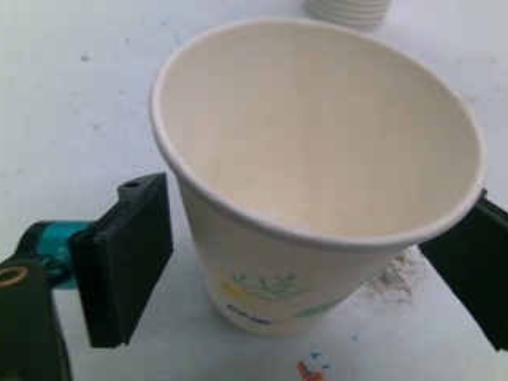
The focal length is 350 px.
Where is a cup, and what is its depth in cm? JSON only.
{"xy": [369, 16], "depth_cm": 27.7}
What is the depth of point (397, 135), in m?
0.088
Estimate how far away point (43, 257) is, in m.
0.070
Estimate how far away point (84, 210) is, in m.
0.140
